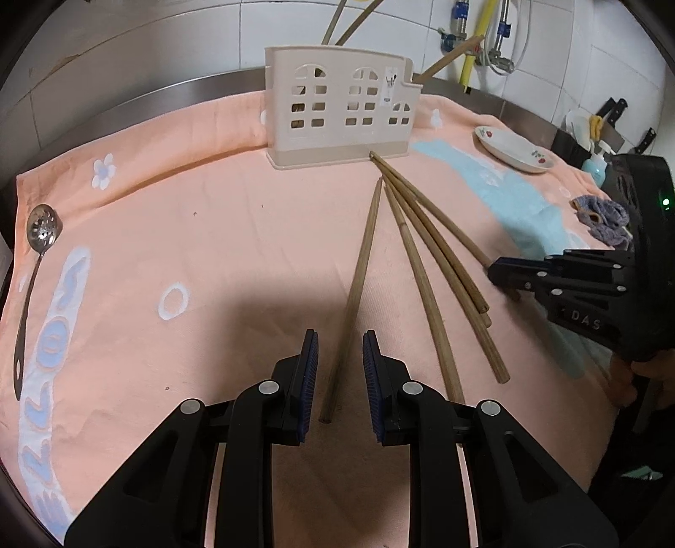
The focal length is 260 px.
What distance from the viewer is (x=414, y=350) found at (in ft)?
0.465

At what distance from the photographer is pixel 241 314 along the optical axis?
14.8cm

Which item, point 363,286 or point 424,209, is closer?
point 363,286

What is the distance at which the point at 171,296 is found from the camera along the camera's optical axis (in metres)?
0.150

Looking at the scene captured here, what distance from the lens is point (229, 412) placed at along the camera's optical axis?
0.232 ft

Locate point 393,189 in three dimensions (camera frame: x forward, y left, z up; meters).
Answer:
(0.256, -0.055, 0.086)

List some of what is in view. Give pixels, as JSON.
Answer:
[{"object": "spoon", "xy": [44, 228]}]

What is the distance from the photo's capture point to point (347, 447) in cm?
10.3

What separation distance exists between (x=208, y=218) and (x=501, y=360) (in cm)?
25.3

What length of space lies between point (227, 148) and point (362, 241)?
225 millimetres

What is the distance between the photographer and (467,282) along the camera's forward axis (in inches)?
6.85

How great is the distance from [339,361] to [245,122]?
304 mm

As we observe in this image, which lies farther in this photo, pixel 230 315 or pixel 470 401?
pixel 230 315

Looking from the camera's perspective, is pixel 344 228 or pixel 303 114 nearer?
pixel 344 228

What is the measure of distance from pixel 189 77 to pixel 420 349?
39.7 centimetres

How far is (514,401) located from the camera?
118 mm

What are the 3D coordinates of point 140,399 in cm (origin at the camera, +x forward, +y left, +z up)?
(10.1, 11.3, -7.2)

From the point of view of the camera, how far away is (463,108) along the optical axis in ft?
1.371
